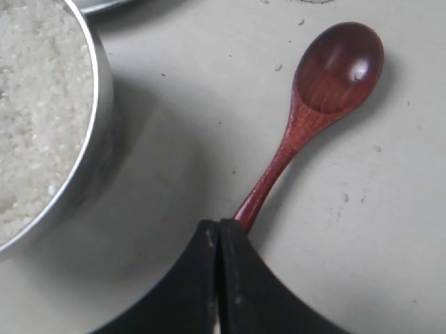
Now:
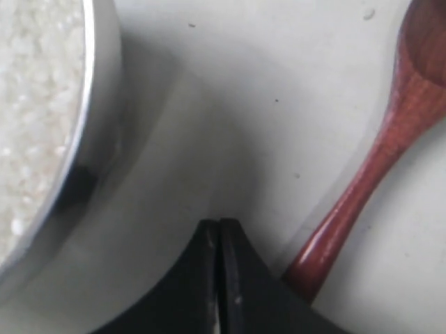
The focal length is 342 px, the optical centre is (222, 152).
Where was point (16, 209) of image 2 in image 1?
[51, 179]
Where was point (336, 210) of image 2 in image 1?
[254, 191]
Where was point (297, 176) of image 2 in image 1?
[233, 172]
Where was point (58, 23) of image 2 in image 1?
[78, 77]
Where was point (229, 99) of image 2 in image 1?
[188, 123]
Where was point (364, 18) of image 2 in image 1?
[275, 70]
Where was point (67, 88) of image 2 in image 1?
[82, 112]
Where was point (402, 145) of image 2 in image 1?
[294, 149]
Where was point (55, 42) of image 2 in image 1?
[76, 88]
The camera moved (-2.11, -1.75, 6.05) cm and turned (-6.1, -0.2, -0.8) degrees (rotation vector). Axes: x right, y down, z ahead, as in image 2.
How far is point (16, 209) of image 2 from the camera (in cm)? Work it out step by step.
In image 1: (51, 179)
Lens distortion: small
Corrected for the turn = (51, 179) rotated by (6.1, 0.2, 0.8) degrees = (53, 140)
Shift in y = 140 − 209 = -69 px
Pixels from centre = 140 − 152 = -12 px
Depth = (focal length × move down − pixels from centre × move ahead) / shift = (342 × (-1.75) − (-12) × 6.05) / (-69) = (-598.5 − (-72.6)) / (-69) = -525.9 / (-69) = 7.6 cm
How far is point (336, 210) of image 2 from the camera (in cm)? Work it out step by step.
In image 1: (254, 191)
Lens distortion: small
Corrected for the turn = (254, 191) rotated by (6.1, 0.2, 0.8) degrees = (255, 155)
Shift in x = 255 − 336 = -81 px
Pixels from centre = 255 − 222 = 33 px
Depth = (focal length × move right − pixels from centre × move ahead) / shift = (342 × (-2.11) − 33 × 6.05) / (-81) = (-721.62 − 199.65) / (-81) = -921.27 / (-81) = 11.4 cm
